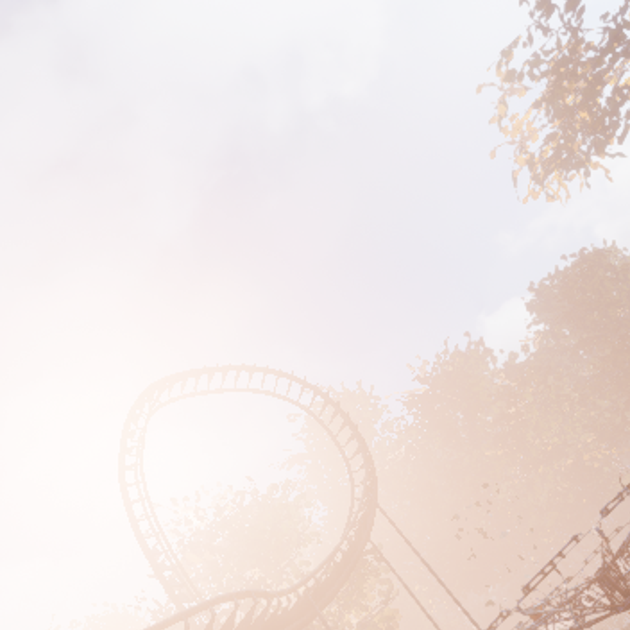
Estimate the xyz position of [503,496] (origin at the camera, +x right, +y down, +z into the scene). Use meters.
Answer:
(25.63, 24.54, 85.20)

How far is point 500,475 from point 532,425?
10052 mm

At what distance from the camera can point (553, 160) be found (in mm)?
39299

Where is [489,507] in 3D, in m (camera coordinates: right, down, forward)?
(20.67, 22.76, 74.45)

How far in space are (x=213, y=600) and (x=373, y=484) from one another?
47.9 ft

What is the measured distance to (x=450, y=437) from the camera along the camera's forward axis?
266ft

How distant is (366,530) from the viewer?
29.8 m

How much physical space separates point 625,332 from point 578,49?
1860 inches

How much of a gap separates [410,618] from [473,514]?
597 inches

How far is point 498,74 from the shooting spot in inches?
1404

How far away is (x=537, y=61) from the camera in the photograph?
105 feet

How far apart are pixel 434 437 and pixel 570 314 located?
23948 millimetres

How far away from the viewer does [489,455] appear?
7829cm

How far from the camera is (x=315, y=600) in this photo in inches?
962

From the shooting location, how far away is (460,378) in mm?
83442

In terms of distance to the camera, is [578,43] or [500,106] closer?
[578,43]

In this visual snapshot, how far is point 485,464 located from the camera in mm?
73706

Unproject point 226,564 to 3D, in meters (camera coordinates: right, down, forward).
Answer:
(-5.44, 14.54, 35.09)

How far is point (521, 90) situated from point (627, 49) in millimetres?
6068
